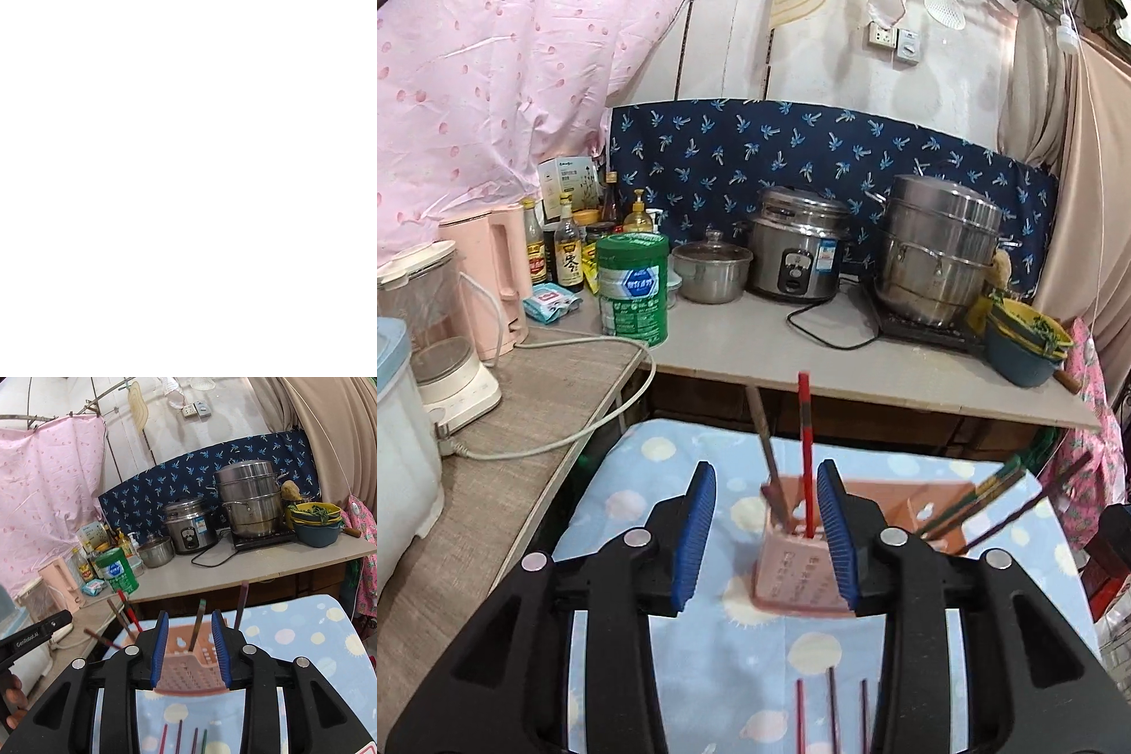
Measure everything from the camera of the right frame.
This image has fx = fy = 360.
Question: I want to know how far the steel steamer pot seen at (938, 250) is from the camera.
Answer: 63.4cm

Question: What's the 3D distance the kitchen counter seen at (822, 359) to the rice cooker seen at (799, 253)?
Answer: 27.4cm

Question: Could you check which is nearer to the camera, the pink perforated utensil basket seen at (805, 571) or the kitchen counter seen at (822, 359)?
Answer: the pink perforated utensil basket

Question: What's the depth of the rice cooker seen at (799, 253) in this frame?
Answer: 76.2cm

